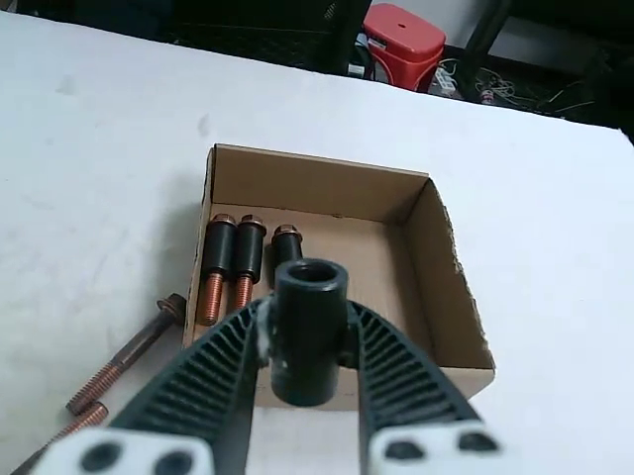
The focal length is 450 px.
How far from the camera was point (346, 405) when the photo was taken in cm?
24.7

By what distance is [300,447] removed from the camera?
0.234 metres

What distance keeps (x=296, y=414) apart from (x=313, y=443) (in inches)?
0.69

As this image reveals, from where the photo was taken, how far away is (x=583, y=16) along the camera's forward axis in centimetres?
200.8

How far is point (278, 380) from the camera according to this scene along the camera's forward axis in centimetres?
12.8

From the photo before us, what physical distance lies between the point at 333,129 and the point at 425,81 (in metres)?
1.198

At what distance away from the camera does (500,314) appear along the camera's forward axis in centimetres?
32.6

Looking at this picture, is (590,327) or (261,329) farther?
(590,327)

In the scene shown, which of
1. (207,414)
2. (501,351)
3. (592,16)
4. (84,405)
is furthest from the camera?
(592,16)

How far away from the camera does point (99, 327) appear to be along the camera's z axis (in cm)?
24.7

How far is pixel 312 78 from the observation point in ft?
1.561

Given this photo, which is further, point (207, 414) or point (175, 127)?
point (175, 127)

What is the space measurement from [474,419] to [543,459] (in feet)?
0.737

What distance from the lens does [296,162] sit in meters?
0.305

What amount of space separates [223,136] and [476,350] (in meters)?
0.261

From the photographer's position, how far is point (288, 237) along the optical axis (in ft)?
0.972

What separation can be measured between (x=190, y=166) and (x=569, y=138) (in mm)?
436

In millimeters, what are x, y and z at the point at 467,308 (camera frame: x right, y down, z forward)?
(84, 42, 267)

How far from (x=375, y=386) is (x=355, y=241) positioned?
0.243m

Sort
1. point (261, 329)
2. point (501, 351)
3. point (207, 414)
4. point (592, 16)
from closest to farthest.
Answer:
point (207, 414), point (261, 329), point (501, 351), point (592, 16)

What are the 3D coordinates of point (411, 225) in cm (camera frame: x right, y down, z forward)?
(6.6, -1.0, 34.7)

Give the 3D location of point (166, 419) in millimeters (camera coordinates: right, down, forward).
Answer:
(-30, 34, 83)

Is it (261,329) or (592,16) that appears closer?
(261,329)
